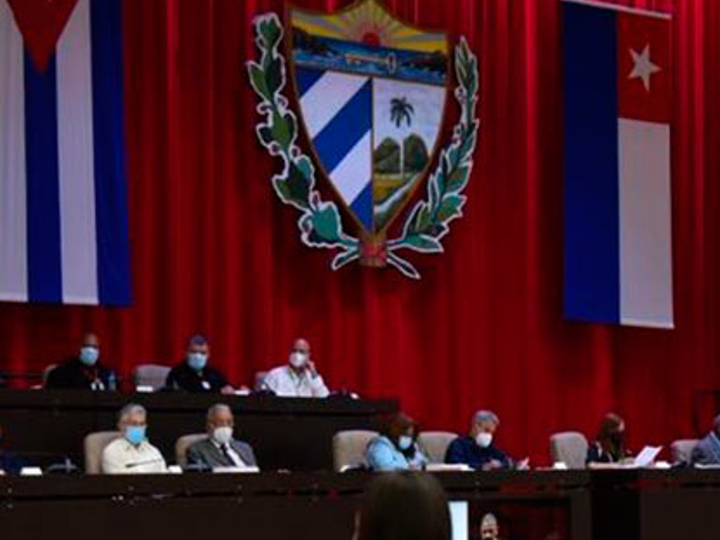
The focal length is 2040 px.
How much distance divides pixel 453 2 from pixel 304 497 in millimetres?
6342

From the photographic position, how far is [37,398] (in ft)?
36.9

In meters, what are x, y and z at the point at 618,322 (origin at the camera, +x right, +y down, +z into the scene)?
(2.14, 0.43, 17.09)

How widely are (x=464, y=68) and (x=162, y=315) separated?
357cm

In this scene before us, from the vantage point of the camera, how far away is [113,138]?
13.7m

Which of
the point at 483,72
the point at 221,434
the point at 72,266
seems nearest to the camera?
the point at 221,434

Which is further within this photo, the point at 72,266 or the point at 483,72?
the point at 483,72

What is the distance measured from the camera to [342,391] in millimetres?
14919

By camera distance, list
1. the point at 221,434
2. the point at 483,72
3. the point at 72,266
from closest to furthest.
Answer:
the point at 221,434 → the point at 72,266 → the point at 483,72

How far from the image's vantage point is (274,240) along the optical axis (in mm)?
15134

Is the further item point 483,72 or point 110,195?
point 483,72

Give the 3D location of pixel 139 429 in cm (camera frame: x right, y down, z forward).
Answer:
(-117, 85, 1080)

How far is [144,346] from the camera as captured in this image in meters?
14.1

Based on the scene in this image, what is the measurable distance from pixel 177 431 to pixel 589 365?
244 inches

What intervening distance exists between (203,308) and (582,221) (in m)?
3.88

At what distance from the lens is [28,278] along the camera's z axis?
13.1 metres

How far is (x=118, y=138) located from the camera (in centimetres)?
1373

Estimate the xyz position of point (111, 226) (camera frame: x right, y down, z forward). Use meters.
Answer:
(-1.66, -0.29, 13.65)

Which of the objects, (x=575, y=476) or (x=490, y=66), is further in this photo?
(x=490, y=66)

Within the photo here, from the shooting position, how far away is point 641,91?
17360 mm

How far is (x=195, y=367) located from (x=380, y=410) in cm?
130

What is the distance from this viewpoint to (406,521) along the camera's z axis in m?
3.03

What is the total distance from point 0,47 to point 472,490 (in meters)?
4.14
